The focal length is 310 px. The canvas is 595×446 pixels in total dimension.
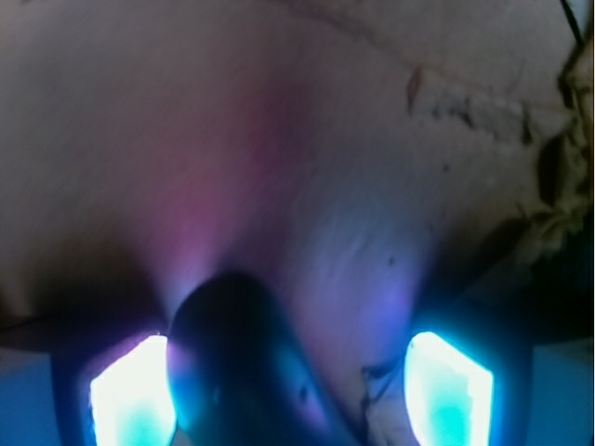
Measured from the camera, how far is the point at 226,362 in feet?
0.208

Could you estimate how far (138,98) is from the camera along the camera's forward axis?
0.043m

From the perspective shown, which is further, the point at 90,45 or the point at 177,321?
the point at 177,321

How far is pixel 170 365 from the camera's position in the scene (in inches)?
2.56

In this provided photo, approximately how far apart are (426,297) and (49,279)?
7.2 centimetres

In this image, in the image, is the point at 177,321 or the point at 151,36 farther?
the point at 177,321

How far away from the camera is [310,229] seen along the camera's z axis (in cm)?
5.2

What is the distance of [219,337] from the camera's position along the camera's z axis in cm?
6.2

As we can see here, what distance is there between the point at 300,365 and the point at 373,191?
0.041 metres

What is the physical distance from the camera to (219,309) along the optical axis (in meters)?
0.061

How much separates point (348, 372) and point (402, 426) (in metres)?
0.023

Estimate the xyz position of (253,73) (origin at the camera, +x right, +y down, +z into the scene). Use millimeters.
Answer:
(-4, -22, 43)

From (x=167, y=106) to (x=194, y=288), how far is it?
0.032m

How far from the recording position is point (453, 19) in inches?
1.56

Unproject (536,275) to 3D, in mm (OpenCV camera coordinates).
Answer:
(48, 9, 54)

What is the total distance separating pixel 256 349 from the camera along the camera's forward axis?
63 mm

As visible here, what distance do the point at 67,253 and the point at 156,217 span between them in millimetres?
19

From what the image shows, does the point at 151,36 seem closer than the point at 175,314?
Yes

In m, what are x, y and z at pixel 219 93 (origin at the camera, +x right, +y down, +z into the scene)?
(-0.009, -0.019, 0.044)

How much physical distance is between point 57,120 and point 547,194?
0.081 m

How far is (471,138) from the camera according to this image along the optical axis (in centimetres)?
4.6
